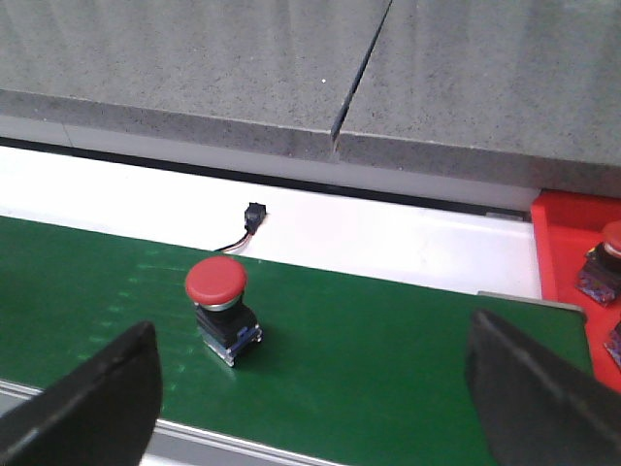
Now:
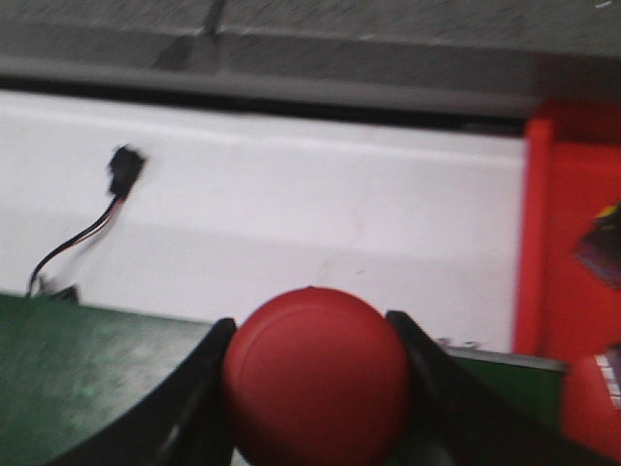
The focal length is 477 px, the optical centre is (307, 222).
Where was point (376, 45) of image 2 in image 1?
[437, 146]
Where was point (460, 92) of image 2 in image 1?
[485, 184]
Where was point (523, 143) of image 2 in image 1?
[525, 226]
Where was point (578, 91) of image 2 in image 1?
[559, 184]
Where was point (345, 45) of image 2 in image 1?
[418, 145]
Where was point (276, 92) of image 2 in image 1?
[359, 182]
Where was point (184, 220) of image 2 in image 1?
[292, 253]
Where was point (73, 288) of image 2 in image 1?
hidden
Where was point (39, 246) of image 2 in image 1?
hidden
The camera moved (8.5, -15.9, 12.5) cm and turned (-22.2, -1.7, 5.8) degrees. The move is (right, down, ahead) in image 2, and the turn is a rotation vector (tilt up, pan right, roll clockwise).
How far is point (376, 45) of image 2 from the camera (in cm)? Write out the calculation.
Match in image 1: (437, 146)
Lens distortion: small
Corrected for the turn = (437, 146) rotated by (22.2, 1.7, -5.8) degrees = (455, -86)
Shift in y = -86 − 45 = -131 px
Pixels from centre = -86 − 222 = -308 px
Depth = (focal length × move down − pixels from centre × move ahead) / shift = (477 × (-15.9) − (-308) × 12.5) / (-131) = (-7584.3 − (-3850)) / (-131) = -3734.3 / (-131) = 28.5 cm
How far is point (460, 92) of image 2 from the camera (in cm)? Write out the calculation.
Match in image 1: (485, 184)
Lens distortion: small
Corrected for the turn = (485, 184) rotated by (22.2, 1.7, -5.8) degrees = (509, -43)
Shift in y = -43 − 92 = -135 px
Pixels from centre = -43 − 222 = -265 px
Depth = (focal length × move down − pixels from centre × move ahead) / shift = (477 × (-15.9) − (-265) × 12.5) / (-135) = (-7584.3 − (-3312.5)) / (-135) = -4271.8 / (-135) = 31.6 cm
